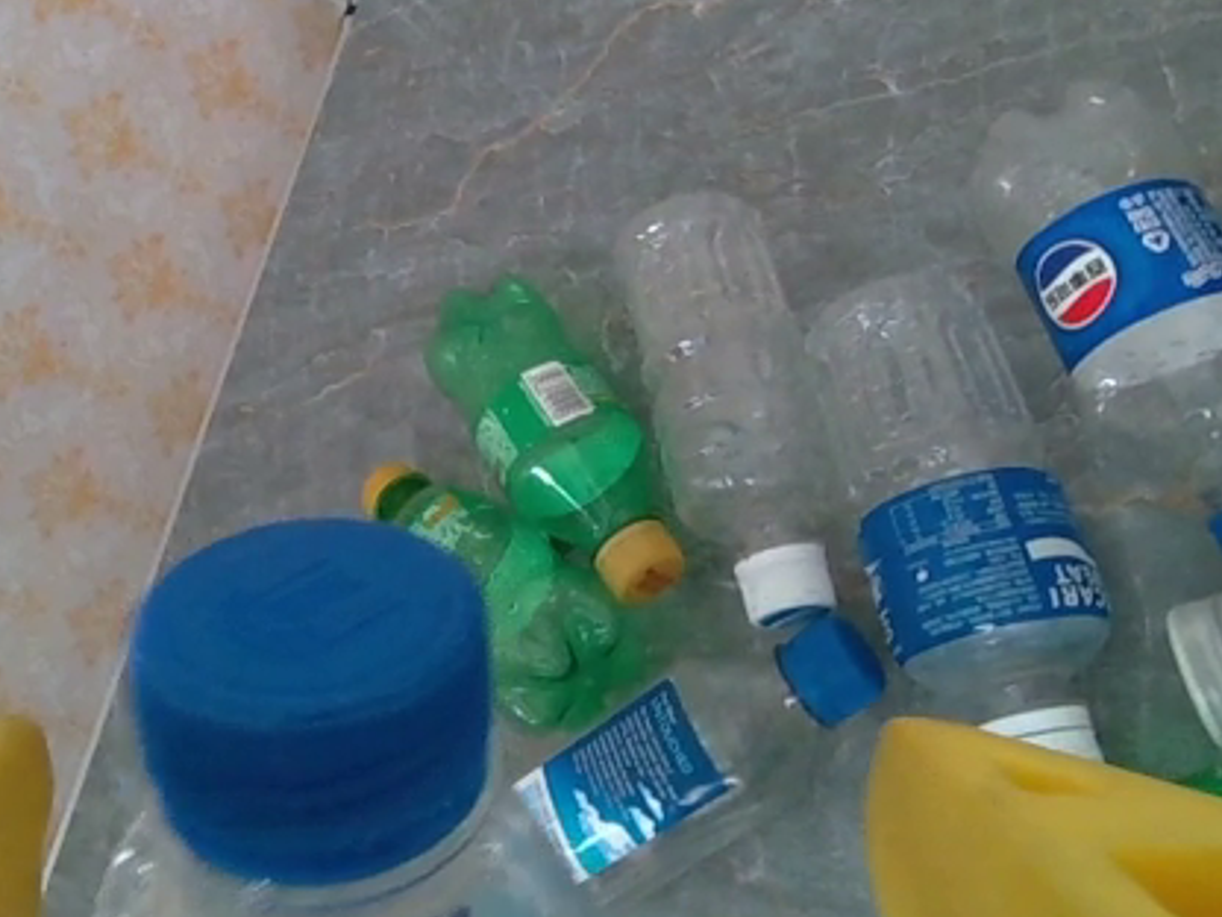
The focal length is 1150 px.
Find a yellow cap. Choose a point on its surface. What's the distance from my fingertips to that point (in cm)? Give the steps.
Where the fingertips would meet: pixel (462, 772), depth: about 9.3 cm
Yellow cap: pixel (638, 562), depth: about 42.2 cm
Ahead = object depth - fingertip depth = 42.2 - 9.3 = 32.9 cm
Right of the fingertips: about 6.6 cm
Down from the fingertips: about 4.7 cm
Straight-line distance = sqrt(ahead^2 + right^2 + down^2) = sqrt(32.9^2 + 6.6^2 + 4.7^2) = 33.9 cm
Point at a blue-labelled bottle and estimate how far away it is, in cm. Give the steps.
Pixel: (985, 577)
Opposite edges: (865, 560), (1066, 493)
Size in pixels = sqrt((1066 - 865)^2 + (560 - 493)^2) = 212 px
Actual size: about 6.1 cm
Distance from the camera = focal length * actual size / size in pixels = 1150 * 6.1 / 212 = 33.1 cm
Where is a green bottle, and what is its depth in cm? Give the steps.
Pixel: (574, 459)
Opposite edges: (498, 479), (620, 403)
Size in pixels = sqrt((620 - 498)^2 + (479 - 403)^2) = 144 px
Actual size: about 5.7 cm
Distance from the camera = focal length * actual size / size in pixels = 1150 * 5.7 / 144 = 45.5 cm
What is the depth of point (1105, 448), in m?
0.347
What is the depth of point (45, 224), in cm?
68.2
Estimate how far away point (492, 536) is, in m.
0.457
